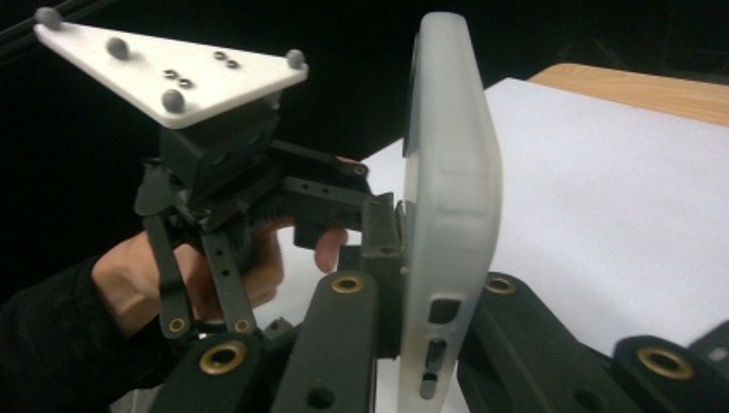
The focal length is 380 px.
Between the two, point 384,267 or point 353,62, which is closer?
point 384,267

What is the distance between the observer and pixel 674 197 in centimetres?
29.7

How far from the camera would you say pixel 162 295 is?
0.142 meters

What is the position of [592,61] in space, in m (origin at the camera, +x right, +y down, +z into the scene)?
(0.827, -0.523, 1.342)

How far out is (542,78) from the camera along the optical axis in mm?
558

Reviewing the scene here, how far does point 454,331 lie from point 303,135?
97.2 centimetres

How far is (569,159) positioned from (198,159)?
35.7 cm

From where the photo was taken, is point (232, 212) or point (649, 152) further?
point (649, 152)

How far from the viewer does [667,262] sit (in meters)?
0.259

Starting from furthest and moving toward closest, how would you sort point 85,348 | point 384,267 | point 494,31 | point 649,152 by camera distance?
point 494,31 > point 649,152 > point 85,348 > point 384,267

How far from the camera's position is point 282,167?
0.643 ft

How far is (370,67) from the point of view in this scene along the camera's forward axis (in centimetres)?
102.5

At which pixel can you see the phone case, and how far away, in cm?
(451, 172), 5.5 cm

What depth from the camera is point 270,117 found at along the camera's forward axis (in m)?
0.170

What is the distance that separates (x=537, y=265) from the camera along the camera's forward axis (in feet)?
0.967

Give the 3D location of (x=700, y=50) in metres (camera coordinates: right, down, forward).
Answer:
(1.082, -0.498, 1.195)

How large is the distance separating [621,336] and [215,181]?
0.840 ft

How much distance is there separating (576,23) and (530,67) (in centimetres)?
20.1
